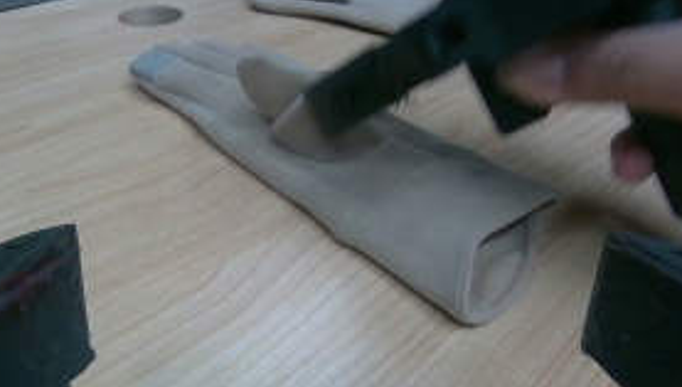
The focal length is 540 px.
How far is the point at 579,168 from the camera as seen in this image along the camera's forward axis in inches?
10.62

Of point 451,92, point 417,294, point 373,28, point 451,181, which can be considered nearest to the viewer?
point 417,294

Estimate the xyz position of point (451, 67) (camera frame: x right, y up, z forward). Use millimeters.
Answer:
(33, 38, 172)

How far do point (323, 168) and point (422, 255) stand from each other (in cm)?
6.3

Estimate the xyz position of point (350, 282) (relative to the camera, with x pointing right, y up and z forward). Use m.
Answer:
(0.003, -0.032, 0.194)

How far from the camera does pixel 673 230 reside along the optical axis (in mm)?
234

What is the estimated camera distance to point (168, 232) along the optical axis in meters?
0.207

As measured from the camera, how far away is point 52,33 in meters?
0.371

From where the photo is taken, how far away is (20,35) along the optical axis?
0.365 metres

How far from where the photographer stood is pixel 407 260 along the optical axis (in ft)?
0.636

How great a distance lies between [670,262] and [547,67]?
0.108 m

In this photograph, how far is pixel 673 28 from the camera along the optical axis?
0.542ft

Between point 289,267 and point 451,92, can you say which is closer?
point 289,267

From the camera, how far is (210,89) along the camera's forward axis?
27.9cm

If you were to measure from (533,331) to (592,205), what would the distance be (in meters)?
0.087

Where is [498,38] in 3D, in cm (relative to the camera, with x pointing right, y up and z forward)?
(4.5, 4.5, 16.5)

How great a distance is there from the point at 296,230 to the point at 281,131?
1.93 inches

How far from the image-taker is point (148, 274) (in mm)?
188

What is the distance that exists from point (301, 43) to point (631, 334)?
1.068 ft

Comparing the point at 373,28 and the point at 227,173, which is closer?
the point at 227,173

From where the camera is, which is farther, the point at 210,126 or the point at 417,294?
the point at 210,126

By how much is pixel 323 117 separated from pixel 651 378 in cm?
15.6

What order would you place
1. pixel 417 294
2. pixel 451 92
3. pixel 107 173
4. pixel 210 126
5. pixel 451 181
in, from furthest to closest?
pixel 451 92 → pixel 210 126 → pixel 107 173 → pixel 451 181 → pixel 417 294
